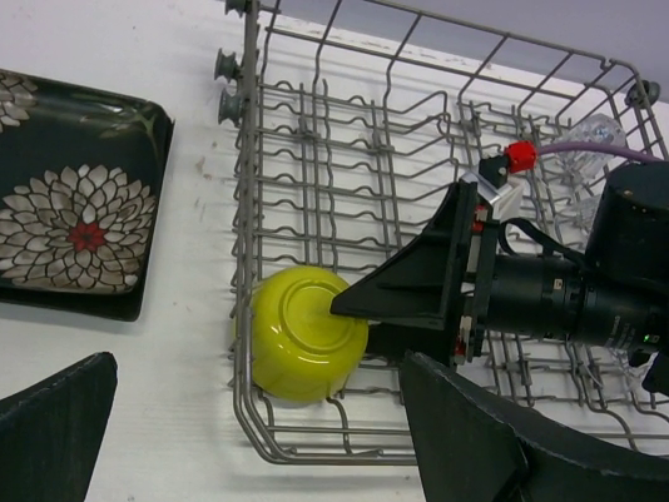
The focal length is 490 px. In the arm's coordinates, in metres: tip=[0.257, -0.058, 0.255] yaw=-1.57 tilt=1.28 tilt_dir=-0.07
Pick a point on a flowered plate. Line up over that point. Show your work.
Flowered plate: at (18, 184)
Where the gripper would land: (190, 469)
Error right in the picture ≈ -0.158 m
Error up in the picture ≈ 0.214 m
Picture right, in the arm's axes = (cos(yaw), sin(yaw)) = (cos(-1.57), sin(-1.57)) = (0.001, -1.000)
Picture up, in the arm's axes = (-sin(yaw), cos(yaw)) = (1.000, 0.001)
Move = error right × picture right + error up × picture up = -0.158 × (0.001, -1.000) + 0.214 × (1.000, 0.001) = (0.214, 0.158) m
Target = tip + move = (0.257, -0.058) + (0.214, 0.158) = (0.471, 0.100) m
Length of the move = √(0.214² + 0.158²) = 0.266 m
Lined up before the move (within 0.02 m)? 0.266 ≥ 0.02, so no
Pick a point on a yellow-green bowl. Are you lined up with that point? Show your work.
Yellow-green bowl: at (307, 349)
Where the gripper would land: (190, 469)
Error right in the picture ≈ 0.074 m
Error up in the picture ≈ 0.079 m
Picture right, in the arm's axes = (cos(yaw), sin(yaw)) = (cos(-1.57), sin(-1.57)) = (0.001, -1.000)
Picture up, in the arm's axes = (-sin(yaw), cos(yaw)) = (1.000, 0.001)
Move = error right × picture right + error up × picture up = 0.074 × (0.001, -1.000) + 0.079 × (1.000, 0.001) = (0.079, -0.074) m
Target = tip + move = (0.257, -0.058) + (0.079, -0.074) = (0.336, -0.132) m
Length of the move = √(0.079² + (-0.074)²) = 0.108 m
Lined up (within 0.02 m)? 0.108 ≥ 0.02, so no
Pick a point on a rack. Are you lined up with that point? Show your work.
Rack: at (361, 125)
Where the gripper would land: (190, 469)
Error right in the picture ≈ 0.155 m
Error up in the picture ≈ 0.357 m
Picture right, in the arm's axes = (cos(yaw), sin(yaw)) = (cos(-1.57), sin(-1.57)) = (0.001, -1.000)
Picture up, in the arm's axes = (-sin(yaw), cos(yaw)) = (1.000, 0.001)
Move = error right × picture right + error up × picture up = 0.155 × (0.001, -1.000) + 0.357 × (1.000, 0.001) = (0.357, -0.155) m
Target = tip + move = (0.257, -0.058) + (0.357, -0.155) = (0.614, -0.213) m
Length of the move = √(0.357² + (-0.155)²) = 0.389 m
Lined up (within 0.02 m)? 0.389 ≥ 0.02, so no
